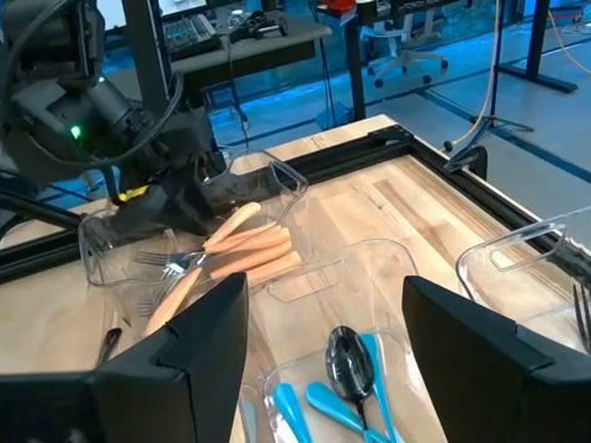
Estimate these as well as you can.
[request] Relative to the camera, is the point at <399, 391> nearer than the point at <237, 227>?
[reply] yes
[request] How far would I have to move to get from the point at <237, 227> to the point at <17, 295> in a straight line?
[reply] 33.0 centimeters
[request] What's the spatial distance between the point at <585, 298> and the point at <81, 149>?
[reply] 48.9 centimeters
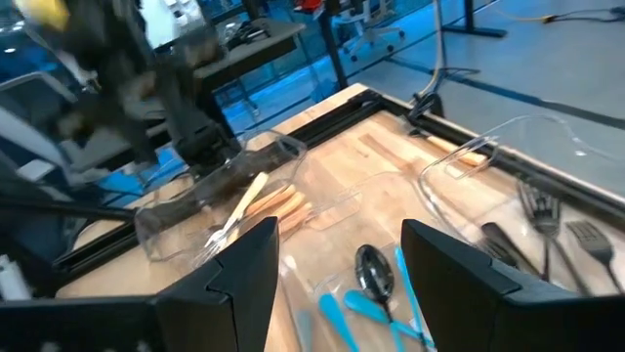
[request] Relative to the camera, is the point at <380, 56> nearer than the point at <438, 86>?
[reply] no
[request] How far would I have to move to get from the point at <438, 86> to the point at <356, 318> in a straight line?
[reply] 244.5 centimeters
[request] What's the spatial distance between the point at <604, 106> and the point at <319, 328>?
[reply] 212.7 centimeters
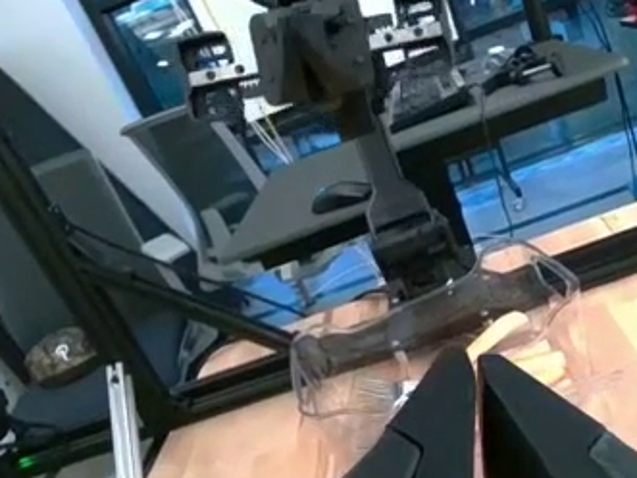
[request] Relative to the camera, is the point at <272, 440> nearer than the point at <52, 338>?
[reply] yes
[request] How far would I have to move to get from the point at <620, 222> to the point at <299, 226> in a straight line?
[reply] 57.6 centimeters
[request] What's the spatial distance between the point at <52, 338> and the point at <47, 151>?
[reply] 136.2 centimeters
